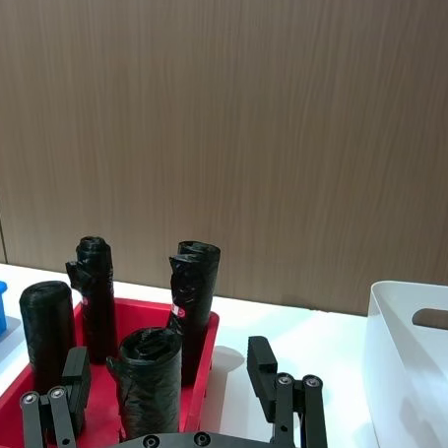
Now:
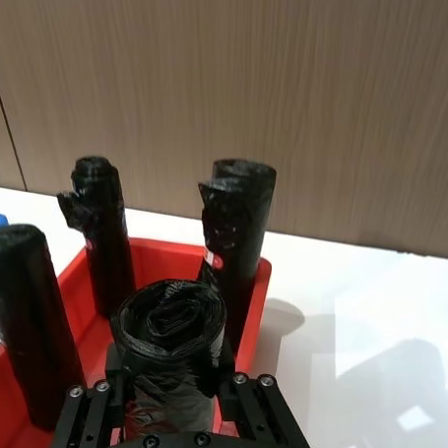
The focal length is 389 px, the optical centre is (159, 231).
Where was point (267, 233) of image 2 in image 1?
[214, 297]
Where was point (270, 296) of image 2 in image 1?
[218, 344]
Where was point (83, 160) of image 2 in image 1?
[85, 238]
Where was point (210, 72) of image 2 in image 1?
[169, 177]
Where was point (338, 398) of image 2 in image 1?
hidden
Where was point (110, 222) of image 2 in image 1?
[102, 284]
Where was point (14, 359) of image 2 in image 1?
[37, 381]
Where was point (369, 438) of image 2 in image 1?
hidden
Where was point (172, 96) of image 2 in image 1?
[140, 191]
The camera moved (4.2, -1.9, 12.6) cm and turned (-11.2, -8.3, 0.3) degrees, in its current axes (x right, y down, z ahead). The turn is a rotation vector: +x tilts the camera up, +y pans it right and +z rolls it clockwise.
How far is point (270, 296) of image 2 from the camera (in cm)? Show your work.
In image 1: (218, 344)
Lens distortion: small
With the camera's turn undone = (218, 344) rotated by (11.2, 8.3, -0.3) degrees = (275, 267)
Parallax in y = 267 - 296 = -29 px
Pixels from centre = 267 - 231 = 36 px
Depth = (focal length * move down - pixels from centre * move ahead) / parallax = (389 * (-1.9) - 36 * 12.6) / (-29) = (-739.1 - 453.6) / (-29) = -1192.7 / (-29) = 41.1 cm
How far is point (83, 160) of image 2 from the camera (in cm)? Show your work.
In image 1: (85, 238)
Lens distortion: small
With the camera's turn undone = (85, 238) rotated by (11.2, 8.3, -0.3) degrees = (142, 162)
Parallax in x = 142 - 83 = 59 px
Pixels from centre = 142 - 159 = -17 px
Depth = (focal length * move right - pixels from centre * move ahead) / parallax = (389 * 4.2 - (-17) * 12.6) / 59 = (1633.8 - (-214.2)) / 59 = 1848 / 59 = 31.3 cm
